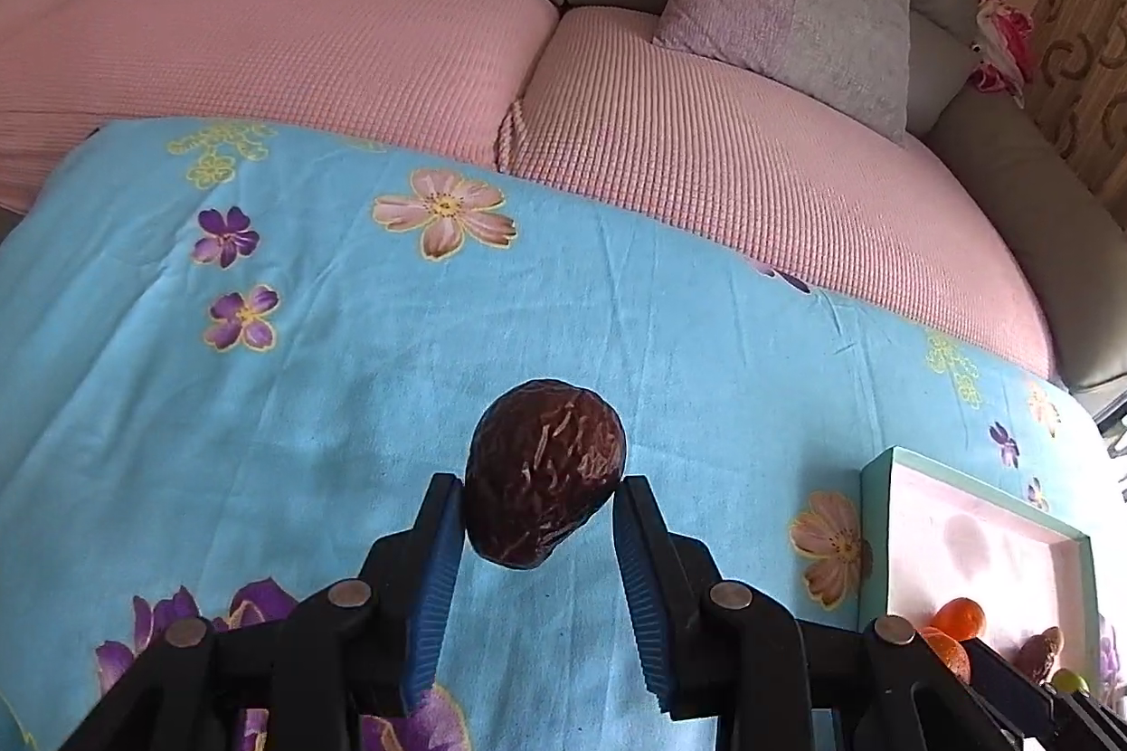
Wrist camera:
the dark wrinkled fruit at (545, 459) grasp width (centimetres) = 4
the dark wrinkled fruit at (545, 459) or the blue cloth in front = dark wrinkled fruit
